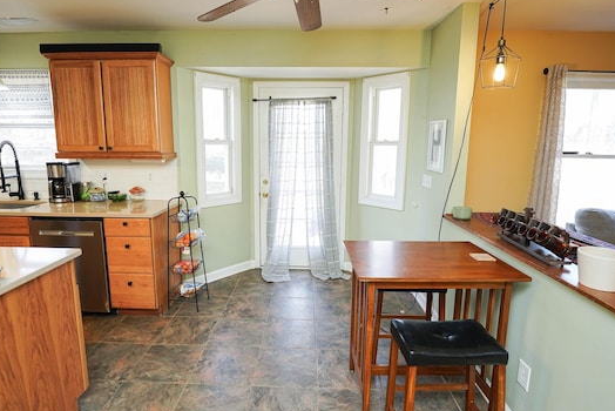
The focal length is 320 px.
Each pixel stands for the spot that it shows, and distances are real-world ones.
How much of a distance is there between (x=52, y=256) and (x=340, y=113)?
2.74m

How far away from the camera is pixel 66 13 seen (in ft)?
8.22

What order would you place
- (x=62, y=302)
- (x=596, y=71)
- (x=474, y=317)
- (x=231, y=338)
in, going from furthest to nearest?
(x=596, y=71)
(x=231, y=338)
(x=474, y=317)
(x=62, y=302)

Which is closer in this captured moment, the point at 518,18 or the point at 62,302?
the point at 62,302

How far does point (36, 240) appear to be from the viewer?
2618 mm

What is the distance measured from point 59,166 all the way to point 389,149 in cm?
316

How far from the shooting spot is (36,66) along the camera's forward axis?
118 inches

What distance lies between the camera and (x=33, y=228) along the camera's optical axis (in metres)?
2.59

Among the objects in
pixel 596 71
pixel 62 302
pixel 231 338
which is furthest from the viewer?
pixel 596 71

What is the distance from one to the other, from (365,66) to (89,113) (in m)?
2.46

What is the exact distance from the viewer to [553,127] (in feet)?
9.68

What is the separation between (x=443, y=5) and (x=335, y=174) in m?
1.79

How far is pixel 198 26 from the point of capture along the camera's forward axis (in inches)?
111

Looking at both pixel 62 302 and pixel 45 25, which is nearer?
pixel 62 302

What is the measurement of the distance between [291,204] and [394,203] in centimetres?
108

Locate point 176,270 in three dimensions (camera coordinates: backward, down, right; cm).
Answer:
(-291, 58, -118)

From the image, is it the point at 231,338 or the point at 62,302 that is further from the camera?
the point at 231,338

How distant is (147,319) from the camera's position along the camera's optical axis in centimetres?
273

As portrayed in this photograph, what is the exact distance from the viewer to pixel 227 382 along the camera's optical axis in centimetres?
205

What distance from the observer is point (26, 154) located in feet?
10.4

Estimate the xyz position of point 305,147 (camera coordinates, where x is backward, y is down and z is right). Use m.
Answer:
(-3.41, -0.62, -0.02)

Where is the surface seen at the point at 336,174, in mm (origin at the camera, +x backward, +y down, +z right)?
(-3571, -346, 315)

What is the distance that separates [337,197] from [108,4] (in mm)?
2630
